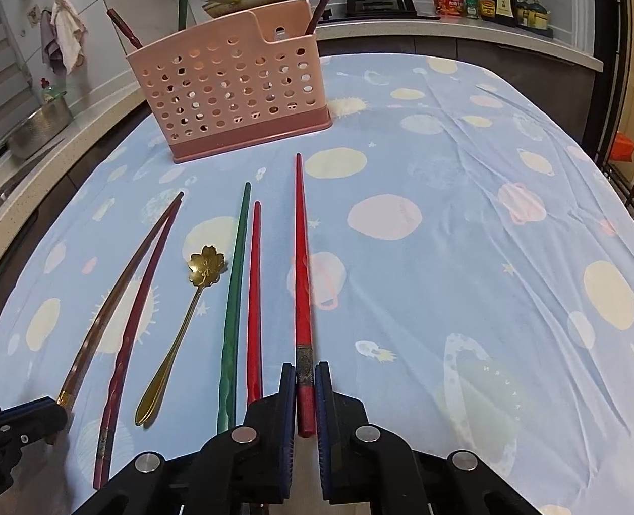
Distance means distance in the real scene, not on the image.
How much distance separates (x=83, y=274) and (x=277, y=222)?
0.187 metres

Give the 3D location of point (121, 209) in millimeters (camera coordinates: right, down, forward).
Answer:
(-205, -57, 282)

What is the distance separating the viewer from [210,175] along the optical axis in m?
0.284

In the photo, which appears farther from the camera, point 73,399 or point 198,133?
point 198,133

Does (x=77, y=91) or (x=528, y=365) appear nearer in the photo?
(x=528, y=365)

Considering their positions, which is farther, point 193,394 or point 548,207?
point 548,207

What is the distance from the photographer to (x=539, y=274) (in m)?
0.155

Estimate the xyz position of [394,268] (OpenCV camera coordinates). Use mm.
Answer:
(44, 5, 175)

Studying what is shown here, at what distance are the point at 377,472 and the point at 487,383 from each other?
0.303 ft

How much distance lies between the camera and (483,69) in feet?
1.400

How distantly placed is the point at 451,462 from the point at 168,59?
34.5 cm

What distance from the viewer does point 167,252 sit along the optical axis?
8.61 inches

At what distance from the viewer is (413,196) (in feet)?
0.703

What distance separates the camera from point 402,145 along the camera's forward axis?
26.5 centimetres

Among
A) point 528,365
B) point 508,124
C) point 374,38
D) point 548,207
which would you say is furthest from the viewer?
point 374,38

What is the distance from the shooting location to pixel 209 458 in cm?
5.8

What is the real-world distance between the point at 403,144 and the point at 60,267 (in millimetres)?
361

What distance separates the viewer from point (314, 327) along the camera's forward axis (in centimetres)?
15.8

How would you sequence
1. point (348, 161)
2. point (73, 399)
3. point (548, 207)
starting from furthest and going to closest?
point (348, 161) > point (548, 207) > point (73, 399)

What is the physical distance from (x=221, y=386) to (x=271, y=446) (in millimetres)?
83

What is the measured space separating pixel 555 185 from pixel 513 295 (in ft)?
0.468

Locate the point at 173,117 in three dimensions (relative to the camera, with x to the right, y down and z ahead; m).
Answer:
(-0.150, -0.154, 0.286)

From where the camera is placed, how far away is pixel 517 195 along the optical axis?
203mm
